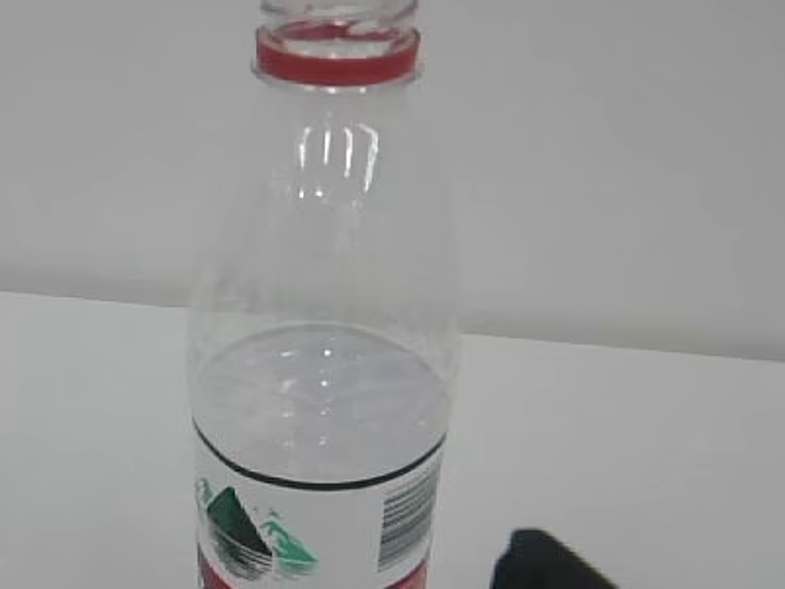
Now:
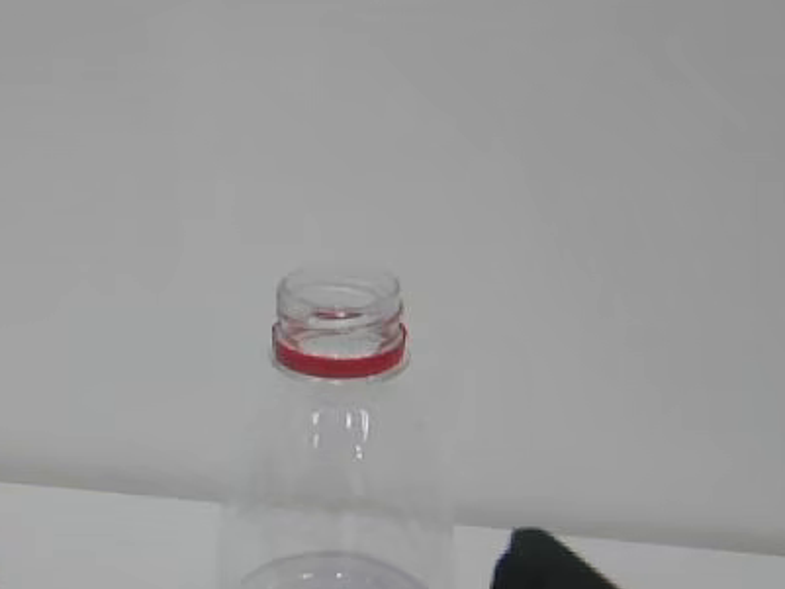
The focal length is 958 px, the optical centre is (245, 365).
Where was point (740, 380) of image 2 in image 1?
[764, 172]
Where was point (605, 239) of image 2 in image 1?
[632, 7]
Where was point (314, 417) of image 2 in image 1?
[305, 136]
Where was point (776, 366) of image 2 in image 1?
out of view
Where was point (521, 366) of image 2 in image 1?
[528, 157]
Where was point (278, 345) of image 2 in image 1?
[263, 48]
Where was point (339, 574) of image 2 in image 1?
[329, 329]
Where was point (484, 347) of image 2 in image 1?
[489, 135]
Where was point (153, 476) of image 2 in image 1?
[130, 280]
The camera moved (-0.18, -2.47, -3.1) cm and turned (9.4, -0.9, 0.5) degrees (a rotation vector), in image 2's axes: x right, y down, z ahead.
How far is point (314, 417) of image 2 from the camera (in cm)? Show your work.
Match in image 1: (305, 136)
Lens distortion: small
Without the rotation = (305, 136) rotated by (-9.4, 0.9, -0.5) degrees = (317, 297)
Parallax in y = 297 − 417 = -120 px
Pixels from centre = 297 − 365 = -68 px
Depth = (focal length × move down − pixels from centre × move ahead) / parallax = (958 × (-2.47) − (-68) × (-3.1)) / (-120) = (-2366.26 − 210.8) / (-120) = -2577.06 / (-120) = 21.5 cm
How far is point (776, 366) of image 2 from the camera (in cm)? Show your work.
Match in image 1: out of view, so can't triangulate
Depth by eye ≈ 46.9 cm
